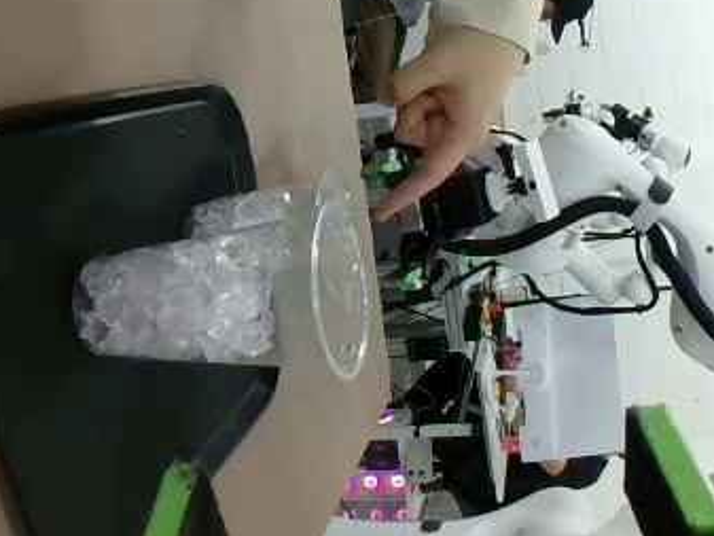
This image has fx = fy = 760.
Which one is farther, camera-wise: the point at <151, 284> or the point at <556, 397>? I'd go with the point at <556, 397>.
